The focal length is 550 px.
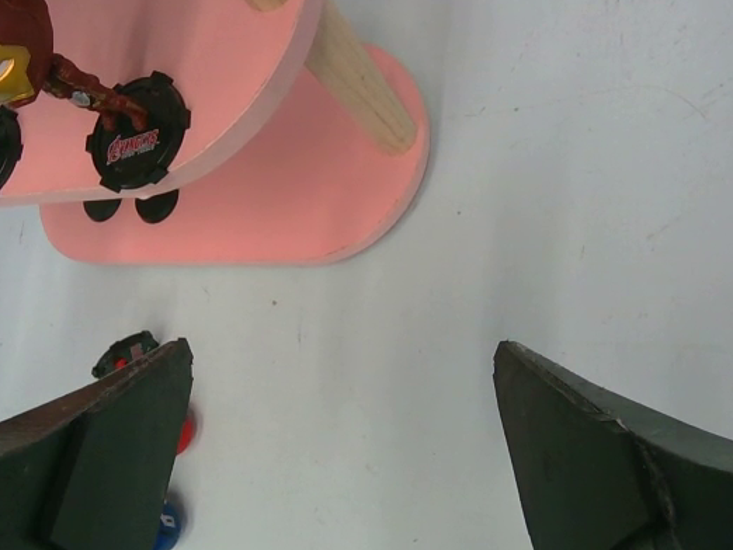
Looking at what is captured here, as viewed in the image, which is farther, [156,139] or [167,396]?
[156,139]

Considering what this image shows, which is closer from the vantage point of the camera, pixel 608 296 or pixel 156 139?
pixel 156 139

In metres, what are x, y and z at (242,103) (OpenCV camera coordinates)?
(-0.053, -0.074, 0.235)

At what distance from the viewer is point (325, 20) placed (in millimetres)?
258

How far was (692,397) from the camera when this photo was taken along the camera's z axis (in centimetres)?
31.4

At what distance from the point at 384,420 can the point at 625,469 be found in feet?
1.02

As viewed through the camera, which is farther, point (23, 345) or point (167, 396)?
point (23, 345)

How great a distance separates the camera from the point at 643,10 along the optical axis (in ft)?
1.22

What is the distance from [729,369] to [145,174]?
325mm

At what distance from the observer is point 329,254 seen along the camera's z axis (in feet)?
1.30

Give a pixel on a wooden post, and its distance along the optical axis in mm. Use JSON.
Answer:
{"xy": [361, 75], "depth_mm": 304}

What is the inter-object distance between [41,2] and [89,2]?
0.369 feet

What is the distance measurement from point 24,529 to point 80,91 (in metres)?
0.20

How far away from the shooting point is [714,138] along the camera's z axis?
340 millimetres

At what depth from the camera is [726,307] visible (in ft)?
1.04

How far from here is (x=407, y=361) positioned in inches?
15.08

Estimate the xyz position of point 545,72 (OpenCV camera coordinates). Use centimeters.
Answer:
(12.5, -14.1, 39.0)

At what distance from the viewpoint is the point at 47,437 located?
0.258 feet
